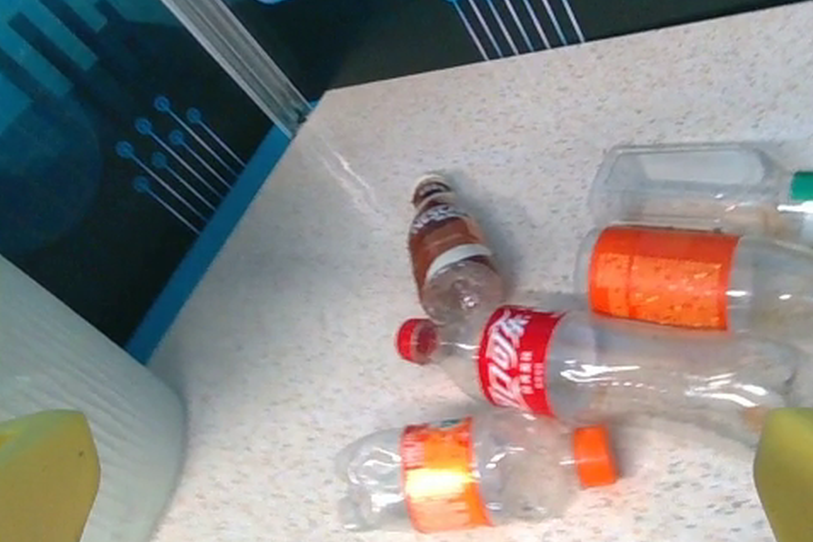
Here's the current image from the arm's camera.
> If the image were rotated by two quarter turns, would the red-labelled bottle located at (599,363) sit on the right or left?
left
> Would it be wrong to say the orange cap located at (595,457) is in the right half of the picture?
no
